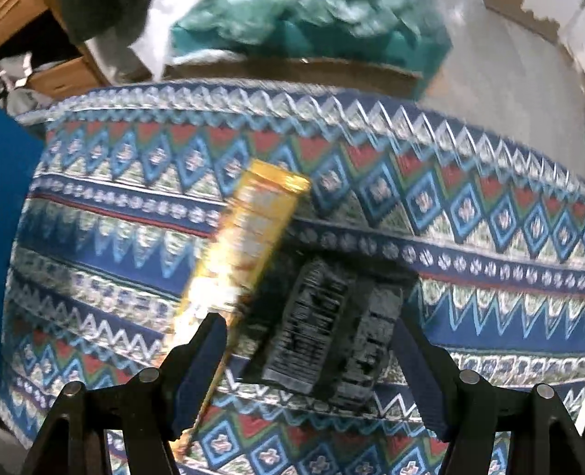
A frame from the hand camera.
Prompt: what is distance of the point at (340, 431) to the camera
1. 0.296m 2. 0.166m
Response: 2. 0.166m

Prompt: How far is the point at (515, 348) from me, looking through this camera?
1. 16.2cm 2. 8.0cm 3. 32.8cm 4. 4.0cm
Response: 1. 16.2cm

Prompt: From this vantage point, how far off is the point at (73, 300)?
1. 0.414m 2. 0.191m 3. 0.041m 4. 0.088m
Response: 2. 0.191m

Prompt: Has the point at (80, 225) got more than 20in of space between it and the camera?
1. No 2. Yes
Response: 1. No

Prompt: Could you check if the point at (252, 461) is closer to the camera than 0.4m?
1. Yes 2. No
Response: 1. Yes

